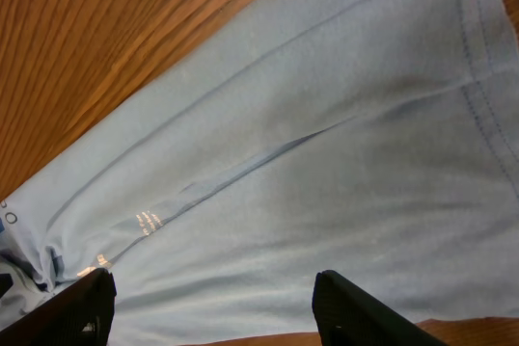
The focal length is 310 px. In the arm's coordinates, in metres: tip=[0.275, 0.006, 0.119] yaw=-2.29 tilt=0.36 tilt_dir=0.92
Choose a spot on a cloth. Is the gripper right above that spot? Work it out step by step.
Cloth: pixel (314, 154)
Where the gripper would land: (284, 145)
Gap right in the image ≈ 0.020 m
Gap up in the image ≈ -0.004 m
Image right, in the arm's axes = (cos(yaw), sin(yaw)) = (cos(-2.29), sin(-2.29)) = (-0.659, -0.752)
Image up, in the arm's axes = (-sin(yaw), cos(yaw)) = (0.752, -0.659)
Move = gap right · image right + gap up · image up = 0.020 · (-0.659, -0.752) + (-0.004) · (0.752, -0.659) = (-0.016, -0.012) m
Target = tip + move = (0.275, 0.006) + (-0.016, -0.012) = (0.259, -0.006) m
Distance to move = √((-0.016)² + (-0.012)²) = 0.02000 m
Lined up (within 0.02 m)? 0.02000 ≥ 0.02, so no
